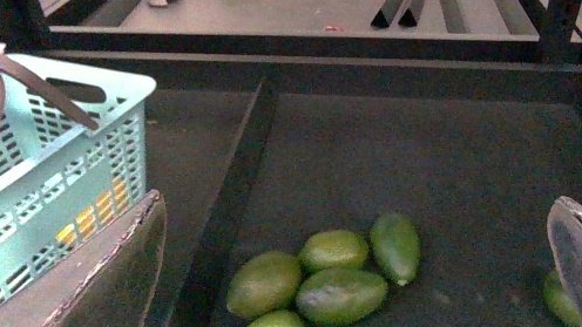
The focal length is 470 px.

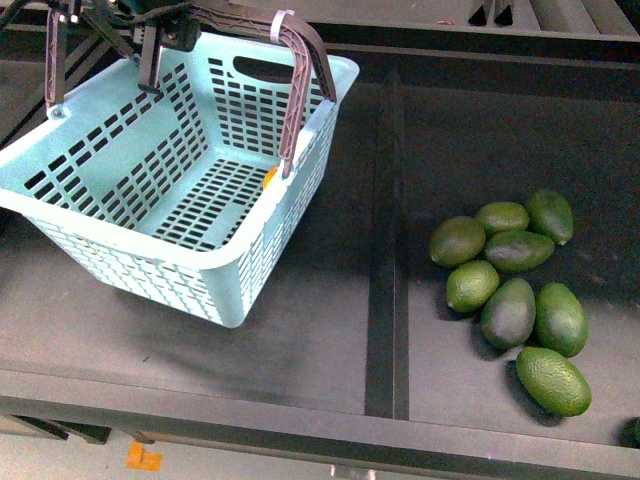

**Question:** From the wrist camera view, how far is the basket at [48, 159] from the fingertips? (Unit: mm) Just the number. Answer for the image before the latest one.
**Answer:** 420

